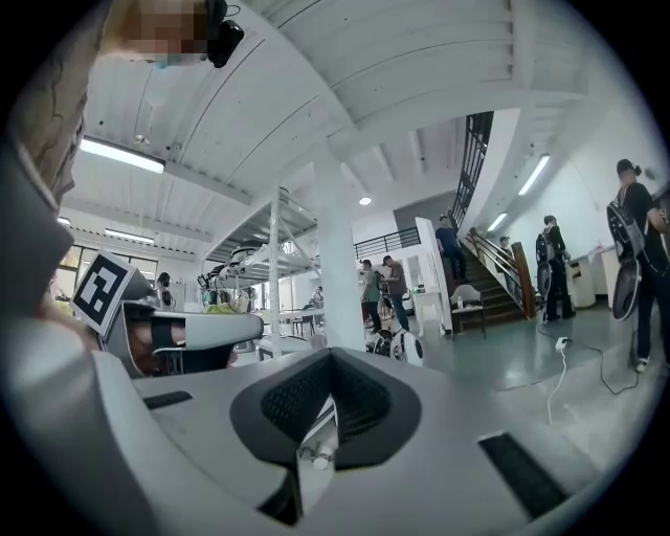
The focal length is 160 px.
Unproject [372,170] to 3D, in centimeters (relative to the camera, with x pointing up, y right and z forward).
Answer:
(336.5, 132.0, 486.7)

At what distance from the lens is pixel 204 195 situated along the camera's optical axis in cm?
183.2

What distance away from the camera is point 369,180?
5403 millimetres

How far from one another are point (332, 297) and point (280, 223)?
2.056 feet

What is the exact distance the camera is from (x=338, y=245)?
119.0cm

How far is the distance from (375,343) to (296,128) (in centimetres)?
212.6

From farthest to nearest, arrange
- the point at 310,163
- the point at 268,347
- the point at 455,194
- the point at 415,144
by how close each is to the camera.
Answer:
the point at 455,194 > the point at 415,144 > the point at 310,163 > the point at 268,347

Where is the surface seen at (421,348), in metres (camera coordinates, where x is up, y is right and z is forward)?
(-0.697, 0.755, 1.176)

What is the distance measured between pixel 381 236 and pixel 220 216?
538.3cm

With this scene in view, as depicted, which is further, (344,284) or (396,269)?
(396,269)

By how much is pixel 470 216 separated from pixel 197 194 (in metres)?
5.41

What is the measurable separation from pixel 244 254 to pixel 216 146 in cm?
132.8

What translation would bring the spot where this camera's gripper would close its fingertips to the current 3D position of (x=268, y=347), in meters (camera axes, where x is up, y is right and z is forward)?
(-0.457, -0.411, 0.801)

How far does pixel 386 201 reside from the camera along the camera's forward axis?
19.605 ft

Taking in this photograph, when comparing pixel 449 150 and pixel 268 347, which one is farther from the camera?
pixel 449 150

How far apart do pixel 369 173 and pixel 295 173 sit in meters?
4.45

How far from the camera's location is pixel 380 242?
6072mm

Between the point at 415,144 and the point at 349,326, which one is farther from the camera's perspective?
the point at 415,144

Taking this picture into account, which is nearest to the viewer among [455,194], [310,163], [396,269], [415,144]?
[310,163]

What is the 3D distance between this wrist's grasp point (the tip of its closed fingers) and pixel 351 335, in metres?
1.06

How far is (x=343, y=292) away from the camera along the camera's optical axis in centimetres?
111.7

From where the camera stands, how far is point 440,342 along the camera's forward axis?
1.72 m

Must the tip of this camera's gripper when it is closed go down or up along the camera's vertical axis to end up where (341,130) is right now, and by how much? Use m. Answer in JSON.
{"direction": "up", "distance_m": 1.463}

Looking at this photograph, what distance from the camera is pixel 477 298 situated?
1651mm

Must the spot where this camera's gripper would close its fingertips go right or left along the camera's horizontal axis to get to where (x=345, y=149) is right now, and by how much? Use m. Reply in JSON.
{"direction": "right", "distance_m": 0.127}

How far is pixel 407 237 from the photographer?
549.9 centimetres

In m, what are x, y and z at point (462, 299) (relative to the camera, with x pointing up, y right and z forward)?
(-0.443, 1.749, 1.785)
